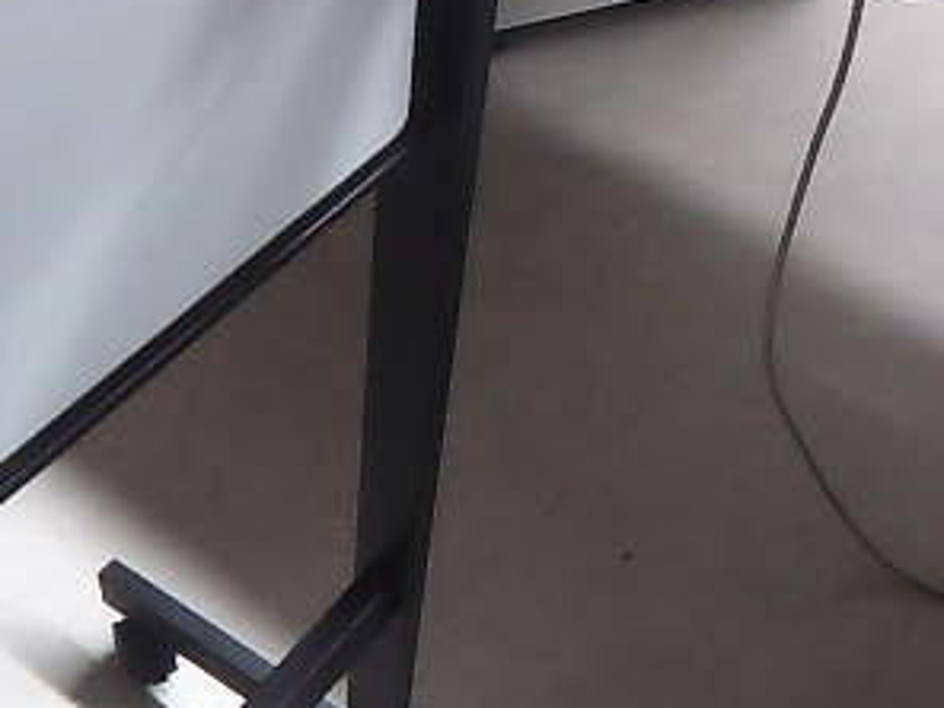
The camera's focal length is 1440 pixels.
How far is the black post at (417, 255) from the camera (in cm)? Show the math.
Real size ~ 4.1 cm
Edges: (375, 250), (464, 261)
Size in pixels = sqrt((464 - 375)**2 + (261 - 250)**2) = 90 px
Distance from the camera = focal length * real size / size in pixels = 1440 * 4.1 / 90 = 65.6 cm
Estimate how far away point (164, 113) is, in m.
0.442
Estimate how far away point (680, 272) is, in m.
1.542
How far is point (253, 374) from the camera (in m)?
1.430
